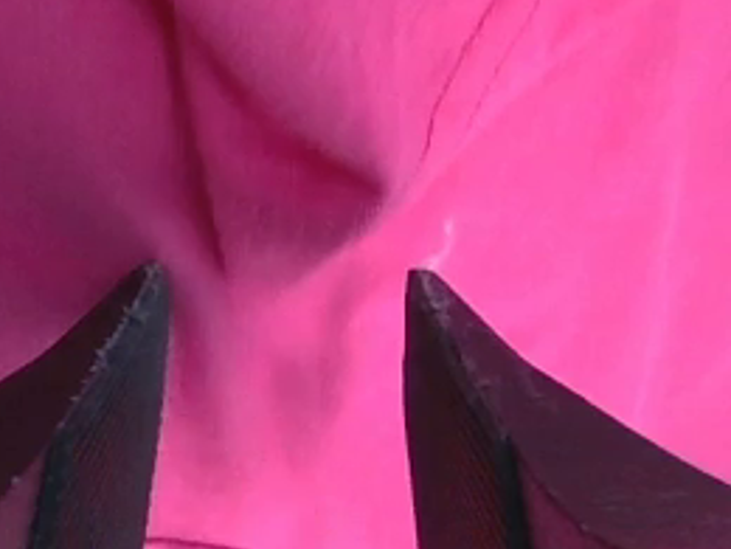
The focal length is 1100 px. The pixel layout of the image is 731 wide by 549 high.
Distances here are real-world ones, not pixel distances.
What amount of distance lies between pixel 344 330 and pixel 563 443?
0.081 m

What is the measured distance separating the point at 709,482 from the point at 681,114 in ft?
0.452

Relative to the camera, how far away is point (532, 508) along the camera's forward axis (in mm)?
80

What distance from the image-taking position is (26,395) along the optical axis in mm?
100

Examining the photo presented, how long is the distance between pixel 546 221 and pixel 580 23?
0.138ft

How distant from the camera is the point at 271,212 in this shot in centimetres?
14.8

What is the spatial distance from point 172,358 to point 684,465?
0.082 meters

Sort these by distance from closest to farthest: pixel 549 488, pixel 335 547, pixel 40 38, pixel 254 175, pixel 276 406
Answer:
pixel 549 488 → pixel 40 38 → pixel 254 175 → pixel 276 406 → pixel 335 547

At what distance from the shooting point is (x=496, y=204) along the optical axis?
0.185 m

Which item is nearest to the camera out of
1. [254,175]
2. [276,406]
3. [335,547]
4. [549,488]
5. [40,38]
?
[549,488]

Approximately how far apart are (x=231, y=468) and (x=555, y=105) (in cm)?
7.9

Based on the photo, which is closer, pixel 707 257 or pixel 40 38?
pixel 40 38

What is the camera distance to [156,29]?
0.130 metres

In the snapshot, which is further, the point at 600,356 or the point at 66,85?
the point at 600,356

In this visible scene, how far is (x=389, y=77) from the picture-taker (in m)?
0.144

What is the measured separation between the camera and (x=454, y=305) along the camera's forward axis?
0.134 metres

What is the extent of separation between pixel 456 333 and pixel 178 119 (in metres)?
0.045

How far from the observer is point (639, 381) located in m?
0.240

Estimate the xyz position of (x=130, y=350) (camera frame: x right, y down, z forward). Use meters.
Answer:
(-0.026, 0.008, 0.120)

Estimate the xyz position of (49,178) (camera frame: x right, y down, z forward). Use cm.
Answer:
(-3.9, -1.2, 13.2)

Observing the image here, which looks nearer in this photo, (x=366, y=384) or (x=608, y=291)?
(x=366, y=384)

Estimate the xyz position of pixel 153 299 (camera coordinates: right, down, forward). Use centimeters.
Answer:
(-2.7, 0.3, 13.9)

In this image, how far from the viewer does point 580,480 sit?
84mm
